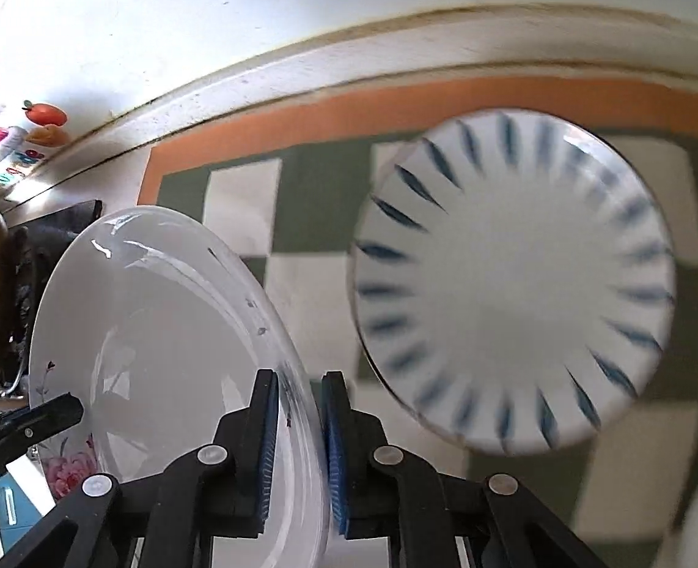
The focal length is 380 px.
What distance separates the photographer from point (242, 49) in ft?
0.839

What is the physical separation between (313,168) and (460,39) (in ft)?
0.494

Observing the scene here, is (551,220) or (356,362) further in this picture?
(356,362)

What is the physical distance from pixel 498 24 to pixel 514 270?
16.6cm

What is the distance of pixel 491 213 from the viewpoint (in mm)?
222

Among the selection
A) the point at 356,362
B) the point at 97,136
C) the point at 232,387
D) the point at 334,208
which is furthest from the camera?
the point at 97,136

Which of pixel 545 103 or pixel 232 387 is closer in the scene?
pixel 232 387

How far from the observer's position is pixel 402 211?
0.228m

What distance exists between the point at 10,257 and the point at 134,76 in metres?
0.284

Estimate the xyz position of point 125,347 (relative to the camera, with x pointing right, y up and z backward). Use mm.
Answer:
(-103, -30, -152)

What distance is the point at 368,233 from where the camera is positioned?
0.732ft

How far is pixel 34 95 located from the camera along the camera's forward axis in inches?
10.46

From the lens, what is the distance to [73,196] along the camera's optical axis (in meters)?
0.449

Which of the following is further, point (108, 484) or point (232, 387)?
point (232, 387)

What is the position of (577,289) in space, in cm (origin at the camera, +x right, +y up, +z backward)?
(13.7, -0.3, -19.6)

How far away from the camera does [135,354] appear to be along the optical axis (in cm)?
15.1

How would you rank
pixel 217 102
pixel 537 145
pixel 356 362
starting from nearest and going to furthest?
pixel 537 145
pixel 356 362
pixel 217 102

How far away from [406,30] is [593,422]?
0.277m

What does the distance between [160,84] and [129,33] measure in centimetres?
8.1

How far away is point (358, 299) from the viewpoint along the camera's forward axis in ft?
0.707

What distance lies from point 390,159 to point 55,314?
232mm

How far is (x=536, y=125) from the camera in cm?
19.2

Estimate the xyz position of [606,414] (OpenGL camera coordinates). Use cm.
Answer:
(15.4, -7.5, -17.5)
